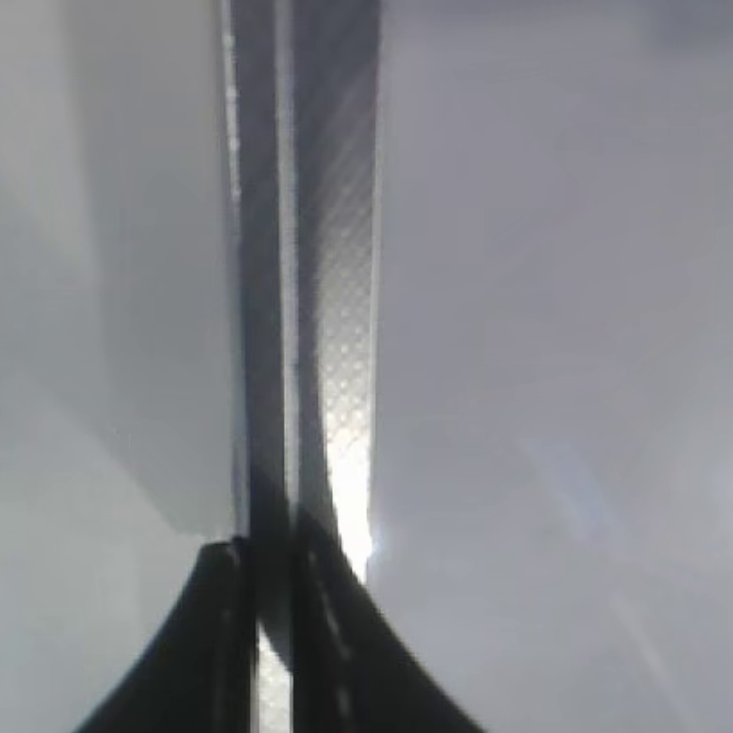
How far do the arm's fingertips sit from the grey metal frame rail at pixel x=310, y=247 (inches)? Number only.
2.1
